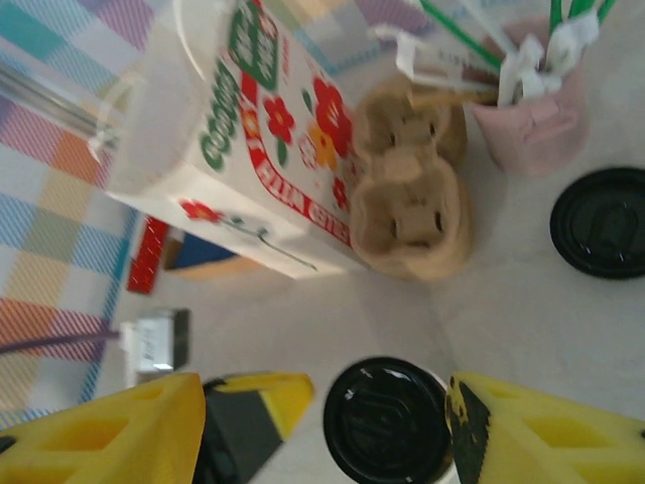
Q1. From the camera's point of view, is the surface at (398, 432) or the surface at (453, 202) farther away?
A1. The surface at (453, 202)

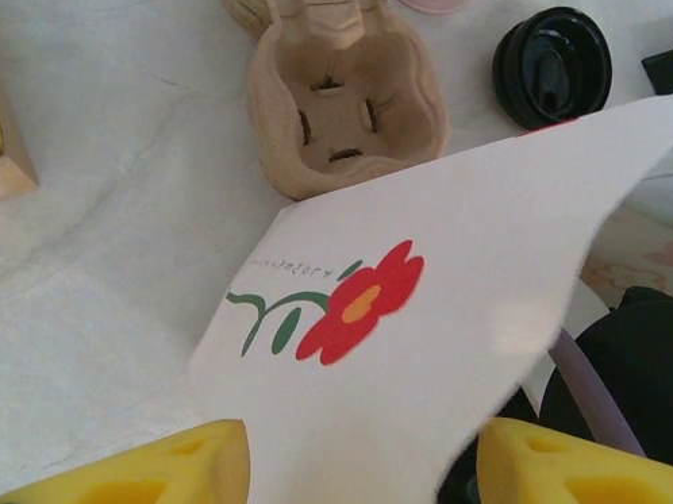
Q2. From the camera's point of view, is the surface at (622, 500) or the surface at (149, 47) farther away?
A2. The surface at (149, 47)

